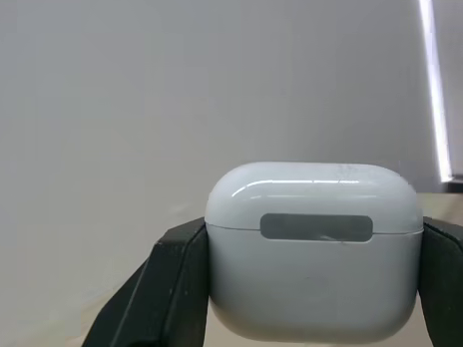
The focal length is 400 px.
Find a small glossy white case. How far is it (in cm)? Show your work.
Position in the image: (315, 242)
Endpoints: (209, 249), (418, 255)
Size in the image = √((418 - 209)² + (255 - 249)²) = 209 px
Physical size ≈ 4.6 cm
Distance = focal length · physical size / size in the image = 400 · 4.6 / 209 = 8.8 cm
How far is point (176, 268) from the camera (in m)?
0.072
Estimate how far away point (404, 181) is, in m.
0.087
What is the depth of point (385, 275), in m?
0.086
